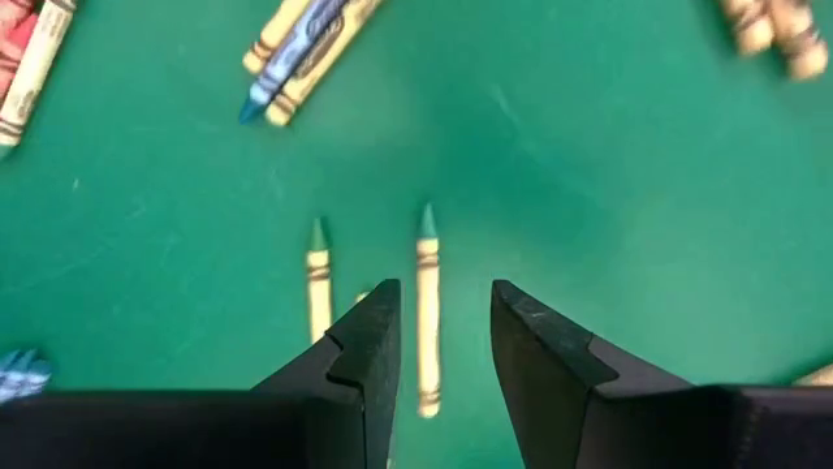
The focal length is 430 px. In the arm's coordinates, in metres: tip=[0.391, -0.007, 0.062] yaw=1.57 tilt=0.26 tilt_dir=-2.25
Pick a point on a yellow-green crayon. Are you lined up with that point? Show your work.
Yellow-green crayon: at (430, 241)
Where the gripper would land: (471, 249)
Error right in the image ≈ -0.016 m
Error up in the image ≈ 0.003 m
Image right, in the arm's axes = (cos(yaw), sin(yaw)) = (cos(1.57), sin(1.57)) = (0.001, 1.000)
Image up, in the arm's axes = (-sin(yaw), cos(yaw)) = (-1.000, 0.001)
Move = error right × image right + error up × image up = -0.016 × (0.001, 1.000) + 0.003 × (-1.000, 0.001) = (-0.003, -0.016) m
Target = tip + move = (0.391, -0.007) + (-0.003, -0.016) = (0.388, -0.023) m
Length of the move = √((-0.003)² + (-0.016)²) = 0.016 m
Lined up (within 0.02 m)? 0.016 < 0.02, so yes
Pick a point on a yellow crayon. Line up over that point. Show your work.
Yellow crayon: at (342, 30)
Where the gripper would land: (471, 249)
Error right in the image ≈ -0.046 m
Error up in the image ≈ 0.081 m
Image right, in the arm's axes = (cos(yaw), sin(yaw)) = (cos(1.57), sin(1.57)) = (0.001, 1.000)
Image up, in the arm's axes = (-sin(yaw), cos(yaw)) = (-1.000, 0.001)
Move = error right × image right + error up × image up = -0.046 × (0.001, 1.000) + 0.081 × (-1.000, 0.001) = (-0.081, -0.046) m
Target = tip + move = (0.391, -0.007) + (-0.081, -0.046) = (0.310, -0.053) m
Length of the move = √((-0.081)² + (-0.046)²) = 0.093 m
Lined up to begin with (within 0.02 m)? 0.093 ≥ 0.02, so no
